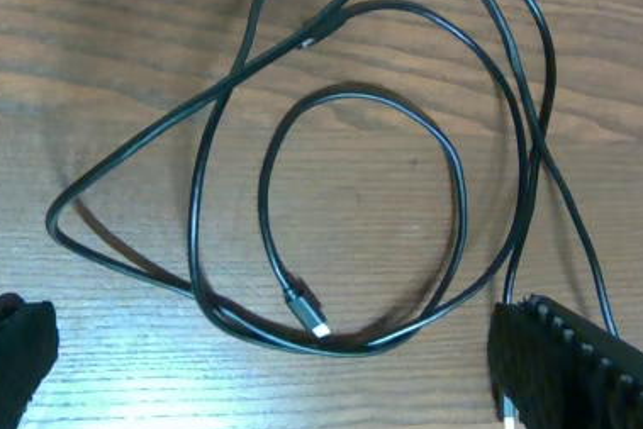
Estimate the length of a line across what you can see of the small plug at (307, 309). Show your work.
Actual span ≈ 3.0 cm
Endpoints: (291, 288), (327, 334)
Span in the image = √((327 - 291)² + (334 - 288)²) = 58 px
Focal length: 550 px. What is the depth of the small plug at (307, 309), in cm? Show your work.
Depth = focal length × actual span / span in the image = 550 × 3.0 / 58 = 28.4 cm
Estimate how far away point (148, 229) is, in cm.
26.4
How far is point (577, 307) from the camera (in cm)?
33.3
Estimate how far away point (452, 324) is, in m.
0.308
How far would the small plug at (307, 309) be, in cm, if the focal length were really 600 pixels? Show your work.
Depth = focal length × actual span / span in the image = 600 × 3.0 / 58 = 31.0 cm
